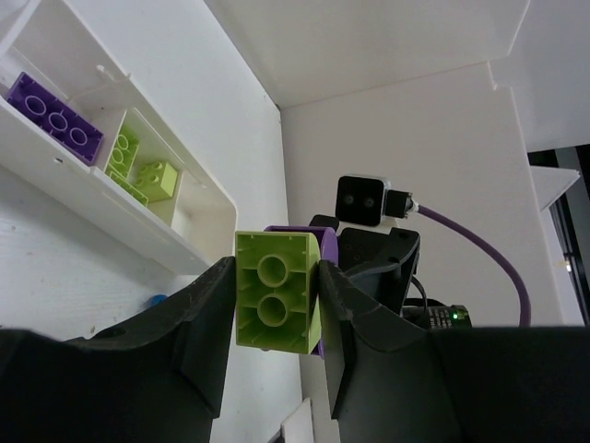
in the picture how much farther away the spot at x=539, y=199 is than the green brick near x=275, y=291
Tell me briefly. by 1467 mm
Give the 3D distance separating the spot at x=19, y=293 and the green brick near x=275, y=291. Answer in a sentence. It's about 198 mm.
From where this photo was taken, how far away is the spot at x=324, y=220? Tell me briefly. Around 291 mm.
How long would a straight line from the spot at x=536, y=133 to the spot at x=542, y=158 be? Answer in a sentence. I get 3035 mm.
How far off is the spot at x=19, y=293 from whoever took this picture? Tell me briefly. Somewhere near 235 mm.
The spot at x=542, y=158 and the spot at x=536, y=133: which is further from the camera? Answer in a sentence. I think the spot at x=542, y=158.
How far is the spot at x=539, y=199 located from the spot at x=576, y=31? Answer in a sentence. They're about 1018 mm apart.
